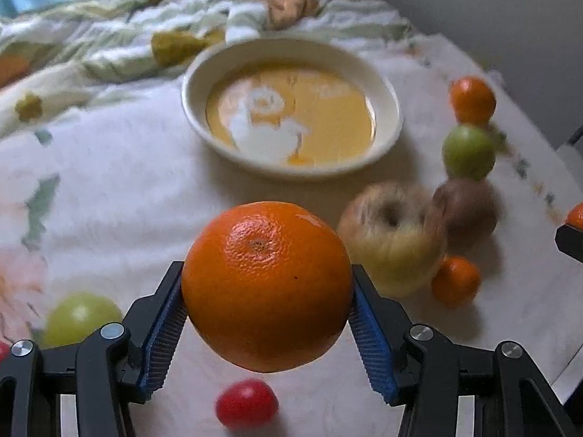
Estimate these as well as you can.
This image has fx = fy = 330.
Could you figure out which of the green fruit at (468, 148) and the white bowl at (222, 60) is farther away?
white bowl
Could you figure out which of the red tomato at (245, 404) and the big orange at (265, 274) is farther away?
red tomato
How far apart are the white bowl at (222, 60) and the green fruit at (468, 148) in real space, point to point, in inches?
10.0
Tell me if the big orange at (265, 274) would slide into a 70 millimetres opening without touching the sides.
Yes
